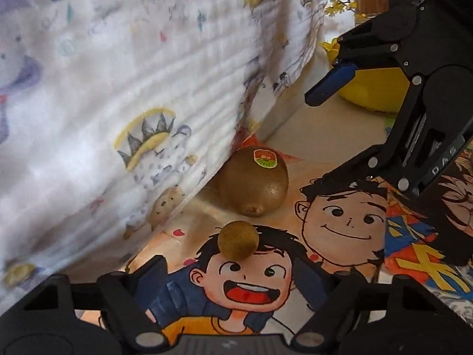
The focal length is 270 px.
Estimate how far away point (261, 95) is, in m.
0.24
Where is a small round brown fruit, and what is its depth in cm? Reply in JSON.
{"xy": [237, 239], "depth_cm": 17.7}
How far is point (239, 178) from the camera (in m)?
0.20
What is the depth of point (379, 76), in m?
0.32
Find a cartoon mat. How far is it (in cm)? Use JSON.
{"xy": [342, 228], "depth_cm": 19.8}
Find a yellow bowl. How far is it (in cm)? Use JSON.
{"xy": [372, 94], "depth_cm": 34.7}
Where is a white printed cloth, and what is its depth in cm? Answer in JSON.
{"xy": [79, 84], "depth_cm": 7.4}
